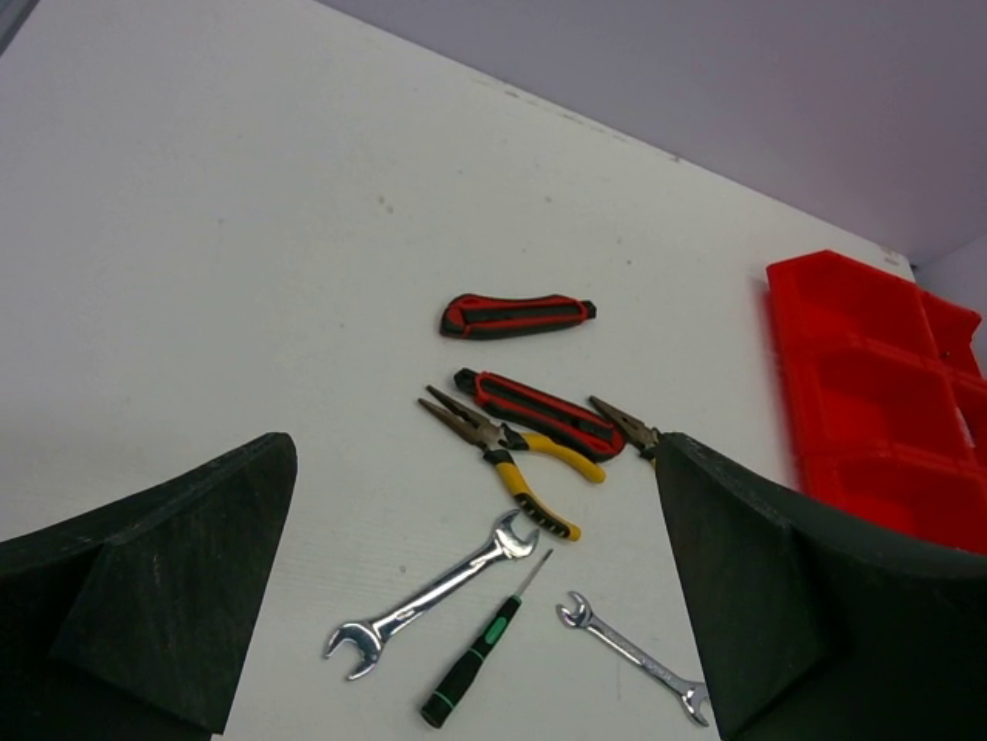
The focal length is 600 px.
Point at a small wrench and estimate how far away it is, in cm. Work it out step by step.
Position in the image: (636, 656)
Edges: (574, 608), (701, 704)
Span in the image = √((701 − 574)² + (704 − 608)²) = 159 px
True span ≈ 12.4 cm
Distance from the camera = focal length × true span / span in the image = 600 × 12.4 / 159 = 46.8 cm
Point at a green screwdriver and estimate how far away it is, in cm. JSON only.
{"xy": [478, 656], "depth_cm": 39.3}
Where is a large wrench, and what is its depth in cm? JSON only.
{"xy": [437, 595], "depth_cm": 40.6}
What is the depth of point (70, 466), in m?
0.353
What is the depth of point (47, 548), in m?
0.078
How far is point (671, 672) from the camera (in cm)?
45.3
